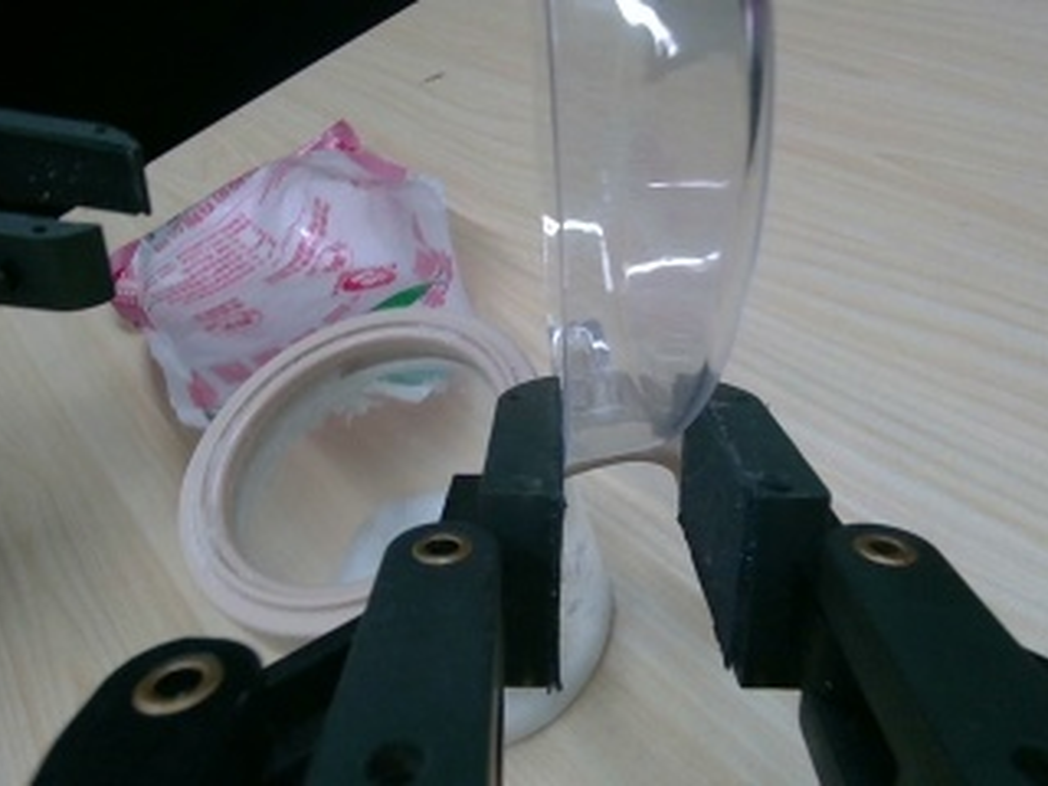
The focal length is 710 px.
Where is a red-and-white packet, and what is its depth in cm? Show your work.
Location: (316, 243)
Edges: (145, 330), (444, 197)
Apparent size = √((444 − 145)² + (330 − 197)²) = 327 px
Real size ≈ 12.8 cm
Depth = focal length × real size / apparent size = 710 × 12.8 / 327 = 27.8 cm
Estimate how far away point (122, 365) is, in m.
0.33
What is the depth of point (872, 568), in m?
0.07
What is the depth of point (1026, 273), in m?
0.26
